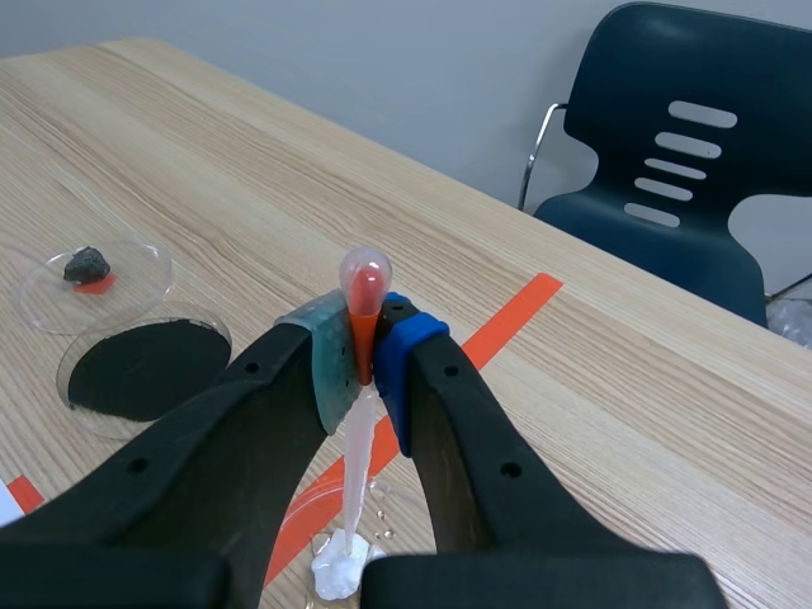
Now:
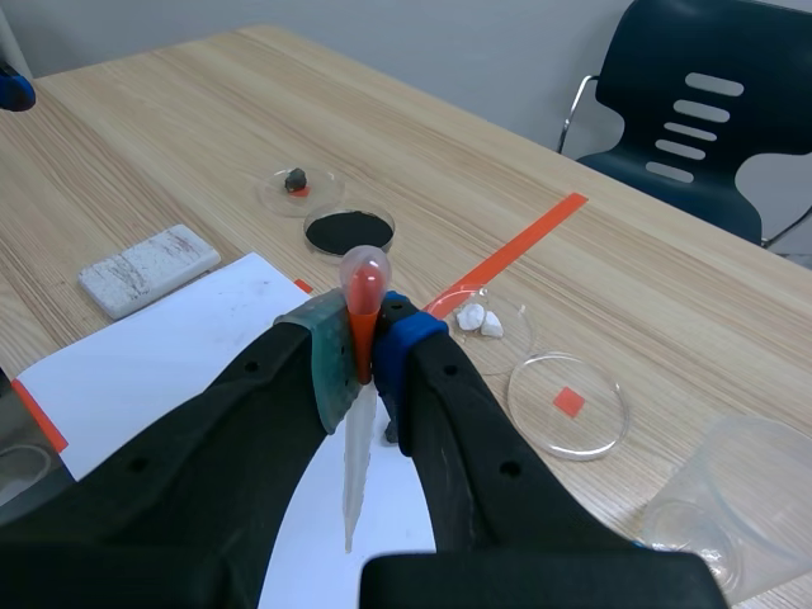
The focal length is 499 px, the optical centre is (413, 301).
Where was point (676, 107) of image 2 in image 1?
[659, 140]
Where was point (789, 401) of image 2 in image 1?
out of view
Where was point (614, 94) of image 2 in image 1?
[586, 125]
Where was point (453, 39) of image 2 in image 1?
[395, 62]
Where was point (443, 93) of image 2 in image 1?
[386, 124]
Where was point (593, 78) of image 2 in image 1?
[560, 106]
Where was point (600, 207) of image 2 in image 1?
[578, 295]
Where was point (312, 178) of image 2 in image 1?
[124, 259]
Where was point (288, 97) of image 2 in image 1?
[136, 130]
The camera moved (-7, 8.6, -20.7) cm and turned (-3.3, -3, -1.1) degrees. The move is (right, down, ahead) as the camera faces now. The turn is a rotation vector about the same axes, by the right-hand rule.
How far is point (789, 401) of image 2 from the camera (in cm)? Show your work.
Same point in image 1: out of view, so can't triangulate
Estimated depth ≈ 39.8 cm
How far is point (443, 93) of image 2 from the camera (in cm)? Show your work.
Same point in image 1: (386, 124)
Lens distortion: small
With the camera's turn undone = (386, 124) rotated by (3.3, 3, 1.1) degrees = (416, 91)
Parallax in x = 416 - 443 = -27 px
Pixels from centre = 416 - 413 = 3 px
Depth = (focal length · move right - pixels from centre · move ahead) / parallax = (499 · (-7) - 3 · (-20.7)) / (-27) = (-3493 - (-62.1)) / (-27) = -3430.9 / (-27) = 127.1 cm
